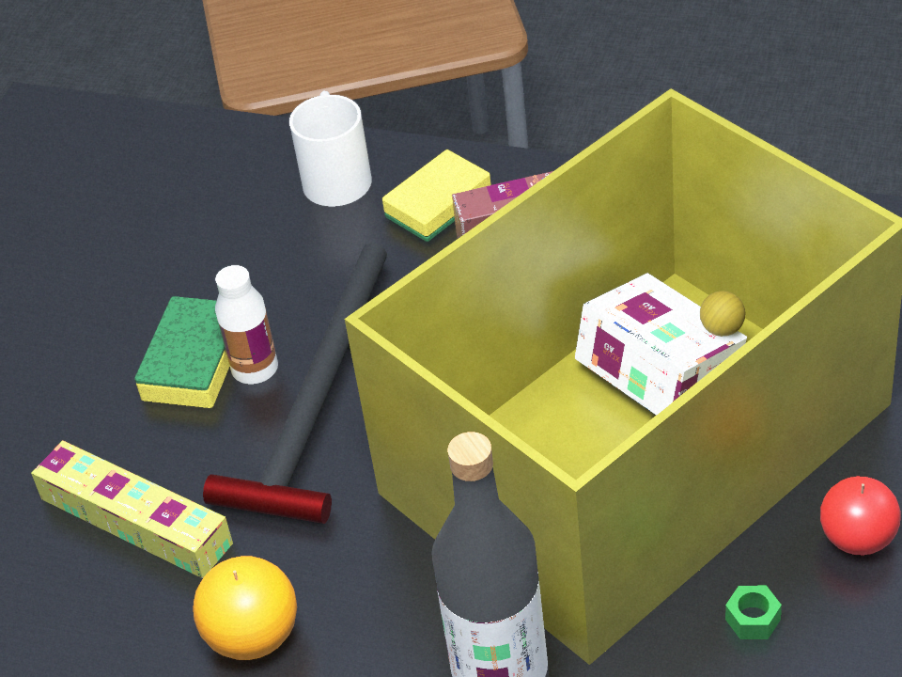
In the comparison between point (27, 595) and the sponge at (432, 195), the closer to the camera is point (27, 595).
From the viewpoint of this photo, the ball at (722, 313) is one hundred sixty-seven centimetres away.
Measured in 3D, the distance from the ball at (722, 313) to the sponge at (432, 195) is thirty-eight centimetres.
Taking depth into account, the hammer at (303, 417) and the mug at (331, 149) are thirty-one centimetres apart.
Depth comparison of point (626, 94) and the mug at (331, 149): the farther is point (626, 94).
